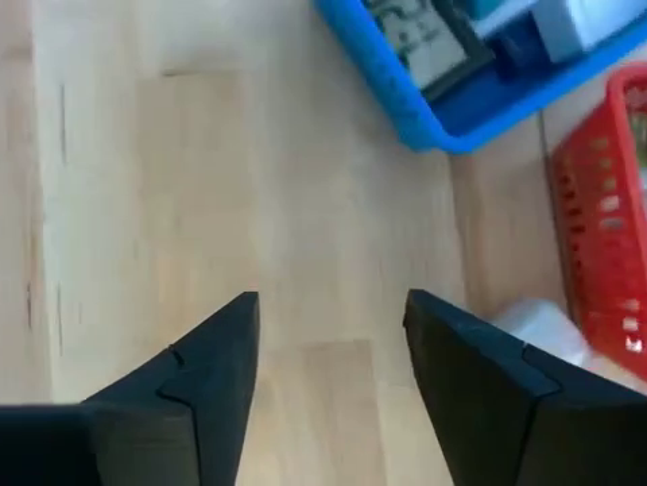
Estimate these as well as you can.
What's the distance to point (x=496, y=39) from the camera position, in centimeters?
18 centimeters

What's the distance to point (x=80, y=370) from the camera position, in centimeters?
18 centimeters

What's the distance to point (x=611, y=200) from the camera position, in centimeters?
16 centimeters

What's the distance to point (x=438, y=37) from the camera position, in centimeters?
16 centimeters

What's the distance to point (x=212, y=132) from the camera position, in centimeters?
19 centimeters

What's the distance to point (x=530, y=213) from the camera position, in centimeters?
20 centimeters

